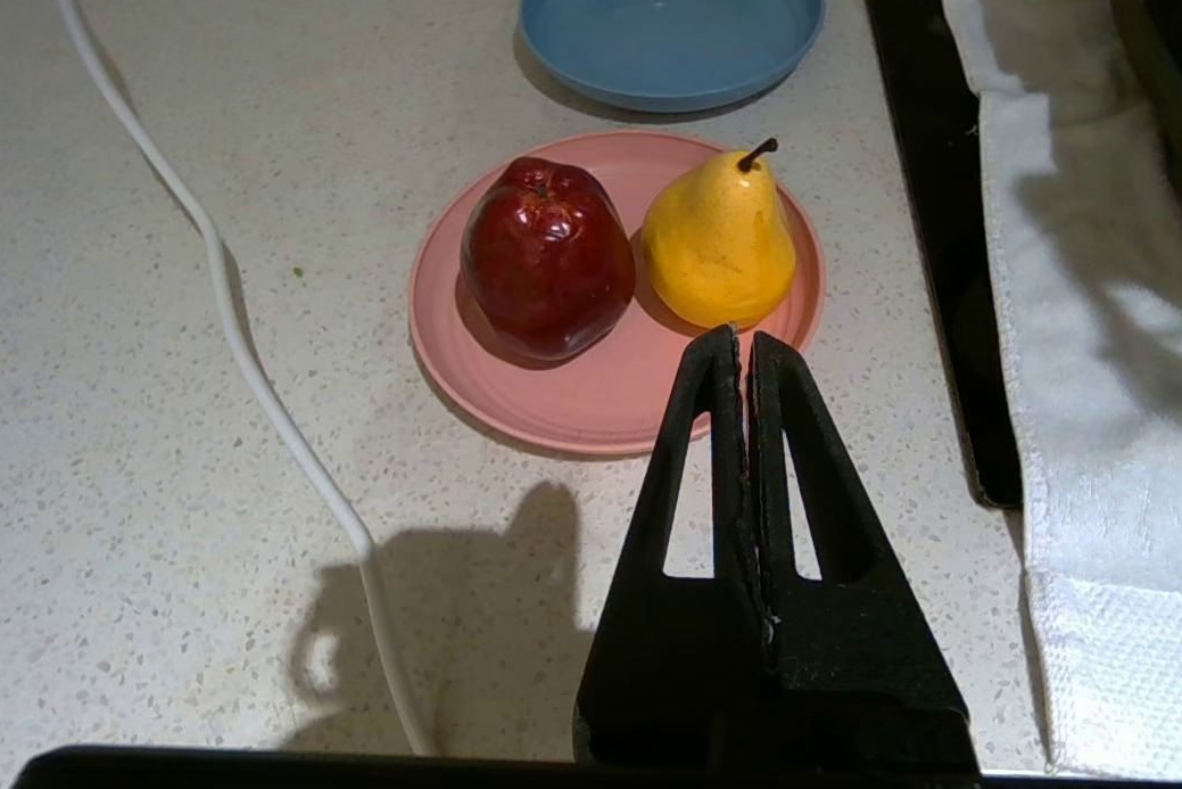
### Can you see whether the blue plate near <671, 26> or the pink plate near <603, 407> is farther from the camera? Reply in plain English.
Between the blue plate near <671, 26> and the pink plate near <603, 407>, the more distant from the lens is the blue plate.

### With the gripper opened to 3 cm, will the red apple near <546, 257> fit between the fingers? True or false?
false

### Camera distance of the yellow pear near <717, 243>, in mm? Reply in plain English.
In camera coordinates, the yellow pear near <717, 243> has a depth of 315 mm.

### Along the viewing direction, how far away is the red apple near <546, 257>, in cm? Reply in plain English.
The red apple near <546, 257> lies at roughly 29.9 cm from the camera.

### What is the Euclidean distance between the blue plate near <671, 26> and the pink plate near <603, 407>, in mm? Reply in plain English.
The segment joining the blue plate near <671, 26> and the pink plate near <603, 407> has a length of 306 mm.

